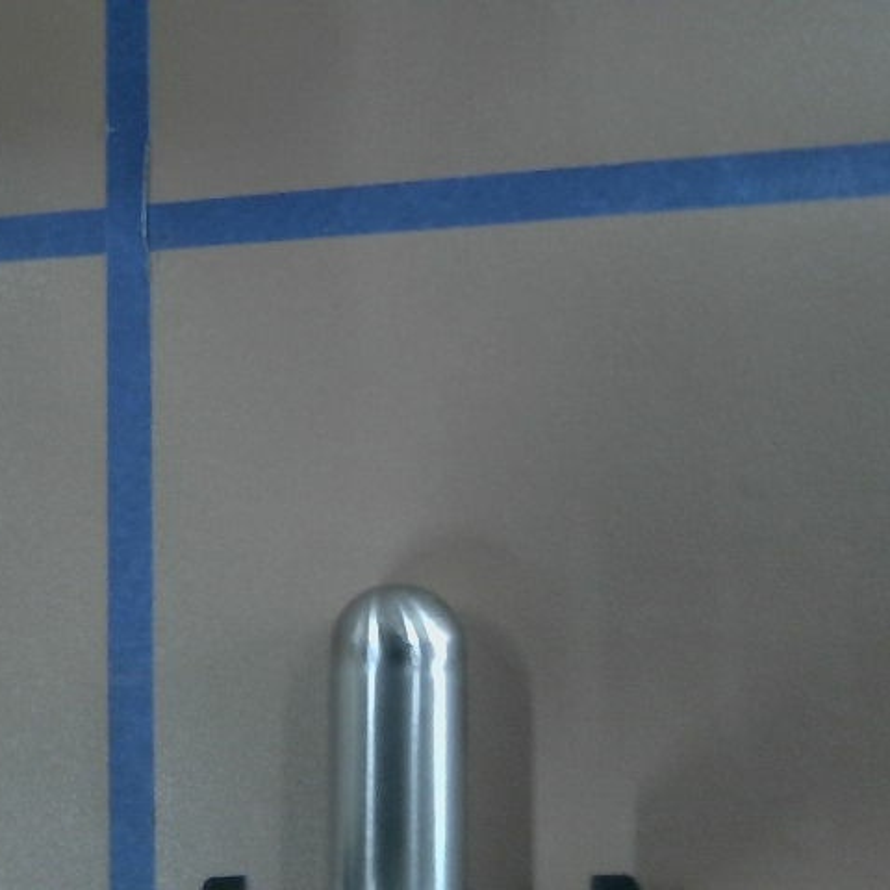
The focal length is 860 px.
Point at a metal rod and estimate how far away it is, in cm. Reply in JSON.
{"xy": [397, 638], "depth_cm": 15.0}
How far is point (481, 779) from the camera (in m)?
0.16
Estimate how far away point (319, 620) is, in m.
0.17
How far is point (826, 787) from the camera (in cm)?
15.1
